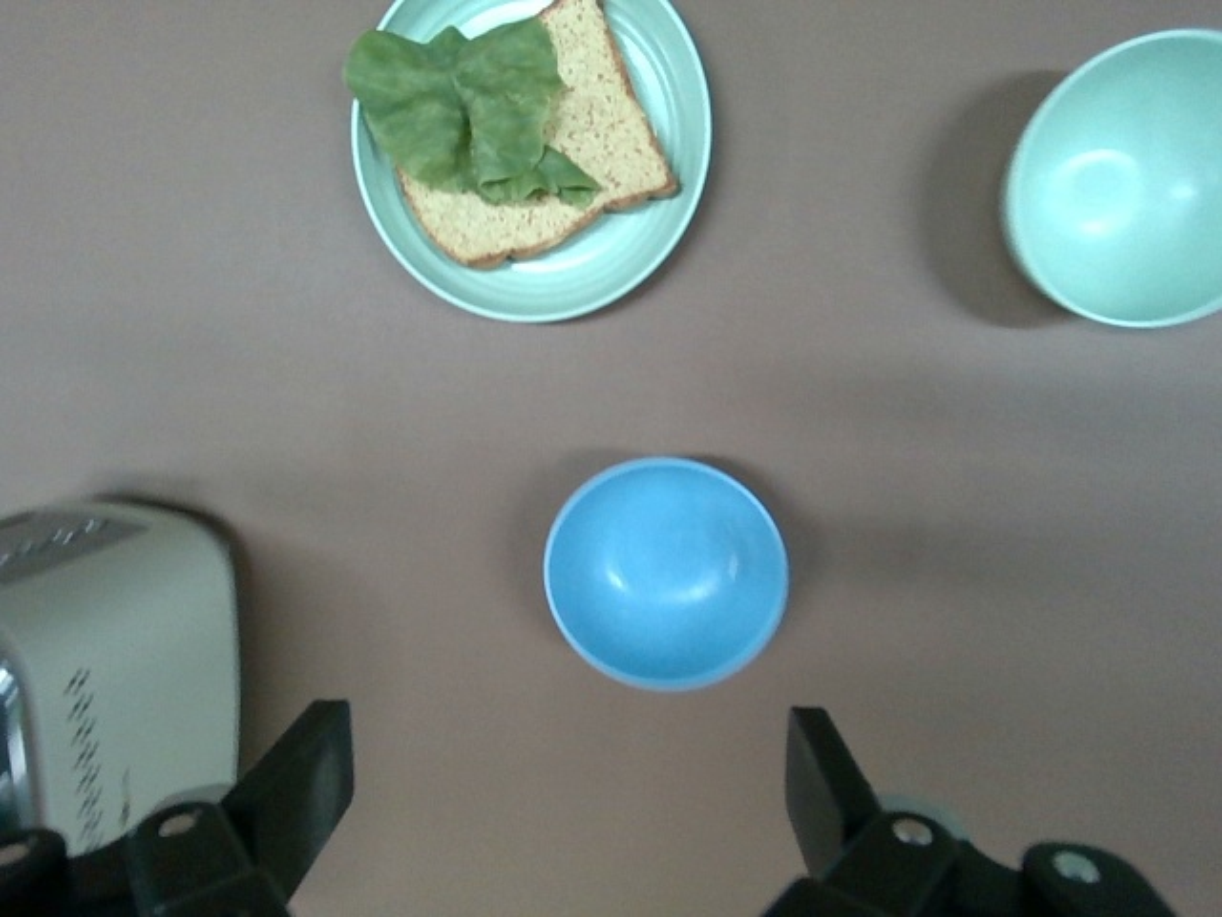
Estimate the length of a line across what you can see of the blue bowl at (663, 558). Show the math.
True size ~ 13.9 cm
Opposite edges: (545, 574), (787, 574)
Size in pixels = 787 - 545 = 242 px
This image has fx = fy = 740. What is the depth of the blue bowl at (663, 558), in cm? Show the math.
Depth = focal length * true size / size in pixels = 740 * 13.9 / 242 = 42.5 cm
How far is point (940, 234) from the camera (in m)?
0.416
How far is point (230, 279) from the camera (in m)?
0.460
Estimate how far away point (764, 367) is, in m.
0.440
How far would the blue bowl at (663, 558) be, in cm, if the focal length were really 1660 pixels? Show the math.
Depth = focal length * true size / size in pixels = 1660 * 13.9 / 242 = 95.3 cm
